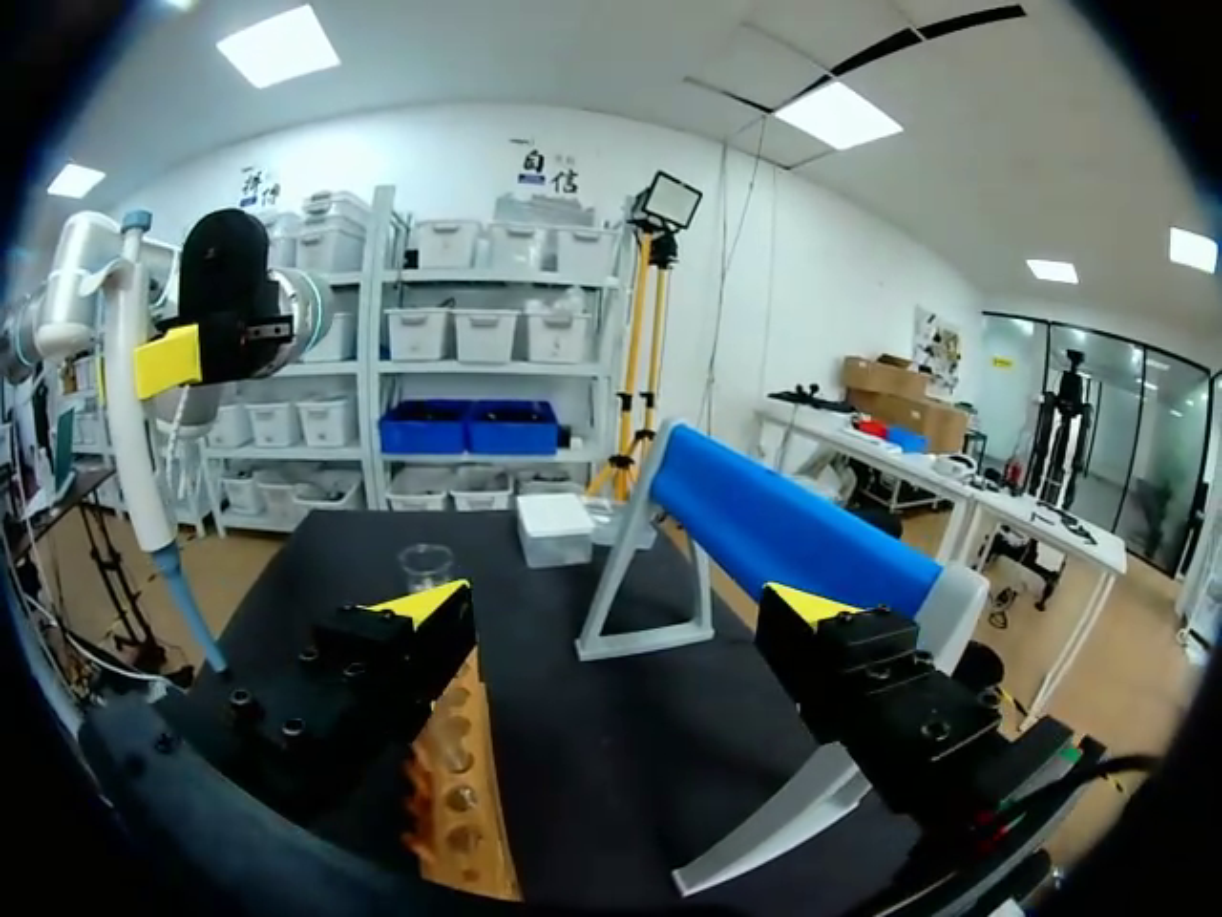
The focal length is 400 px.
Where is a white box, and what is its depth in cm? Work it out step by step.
Pixel: (554, 520)
Endpoints: (520, 532), (590, 532)
Size in the image = 590 - 520 = 70 px
Actual size ≈ 10.5 cm
Depth = focal length × actual size / size in the image = 400 × 10.5 / 70 = 60.0 cm
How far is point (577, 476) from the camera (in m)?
2.446
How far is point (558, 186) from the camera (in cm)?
203.1
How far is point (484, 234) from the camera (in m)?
1.681
